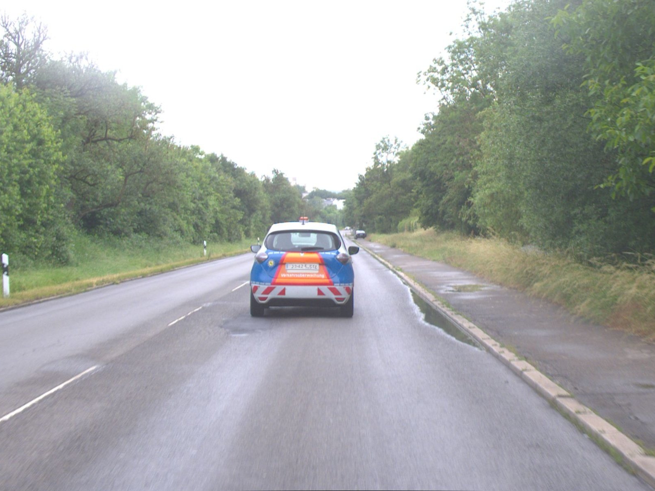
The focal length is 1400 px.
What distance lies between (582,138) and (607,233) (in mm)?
1753

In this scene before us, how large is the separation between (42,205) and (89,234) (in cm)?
1674

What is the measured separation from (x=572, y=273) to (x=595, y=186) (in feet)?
11.8

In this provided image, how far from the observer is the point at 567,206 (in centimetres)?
3133

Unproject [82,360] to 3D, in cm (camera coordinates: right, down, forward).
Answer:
(-265, 124, 1524)

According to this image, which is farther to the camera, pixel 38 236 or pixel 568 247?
pixel 38 236

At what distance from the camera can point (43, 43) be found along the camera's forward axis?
199 ft

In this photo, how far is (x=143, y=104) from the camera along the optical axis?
222ft

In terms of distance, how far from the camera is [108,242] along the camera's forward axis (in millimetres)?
60985

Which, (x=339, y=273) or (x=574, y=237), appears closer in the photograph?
(x=339, y=273)

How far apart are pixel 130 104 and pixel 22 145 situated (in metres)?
21.7

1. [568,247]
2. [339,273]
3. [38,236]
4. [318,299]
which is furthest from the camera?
[38,236]

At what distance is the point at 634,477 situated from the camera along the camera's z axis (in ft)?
27.5

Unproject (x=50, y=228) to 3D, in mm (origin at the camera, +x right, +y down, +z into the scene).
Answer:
(-10325, -646, 52521)

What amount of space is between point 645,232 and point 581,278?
129 inches

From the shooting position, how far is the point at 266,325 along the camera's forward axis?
2039 centimetres

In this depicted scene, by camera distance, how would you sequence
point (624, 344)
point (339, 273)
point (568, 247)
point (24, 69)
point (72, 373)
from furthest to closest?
point (24, 69) > point (568, 247) > point (339, 273) > point (624, 344) > point (72, 373)

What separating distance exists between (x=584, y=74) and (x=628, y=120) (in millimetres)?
6664

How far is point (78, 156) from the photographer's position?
50.9m

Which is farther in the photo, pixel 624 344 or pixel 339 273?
pixel 339 273

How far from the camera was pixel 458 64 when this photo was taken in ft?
240

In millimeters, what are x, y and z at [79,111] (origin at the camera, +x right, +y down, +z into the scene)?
(-9842, -5298, 55877)

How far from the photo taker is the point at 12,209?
42.6 m
